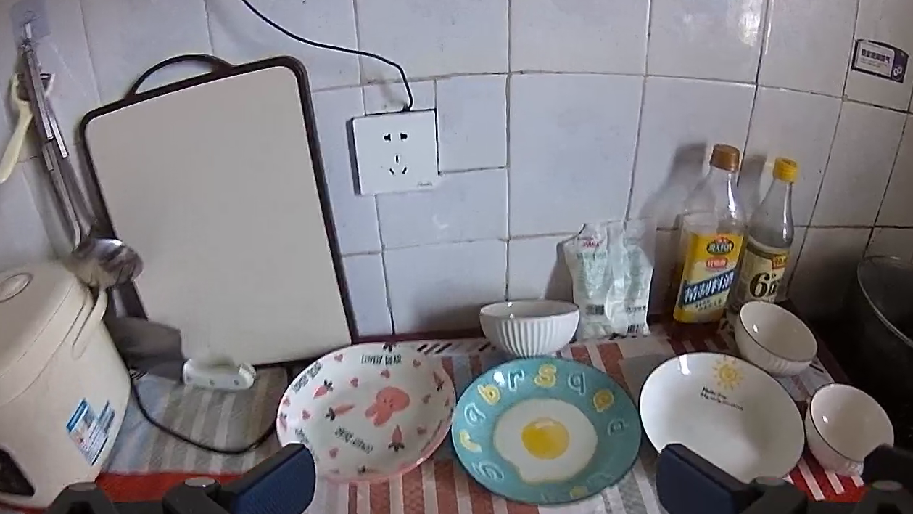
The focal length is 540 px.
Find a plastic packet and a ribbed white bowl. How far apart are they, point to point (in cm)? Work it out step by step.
Plastic packet: pixel (610, 259), depth ≈ 65.8 cm
Ribbed white bowl: pixel (525, 328), depth ≈ 62.0 cm
Offset across the image ≈ 13.9 cm
Depth offset = 65.8 − 62.0 = 3.8 cm
Distance = √(offset across the image² + depth offset²) = √(13.9² + 3.8²) = 14.4 cm
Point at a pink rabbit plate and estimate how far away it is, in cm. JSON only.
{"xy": [372, 410], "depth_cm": 60.4}
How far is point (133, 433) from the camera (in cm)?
57.2
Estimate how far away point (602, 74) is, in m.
0.525
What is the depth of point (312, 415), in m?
0.596
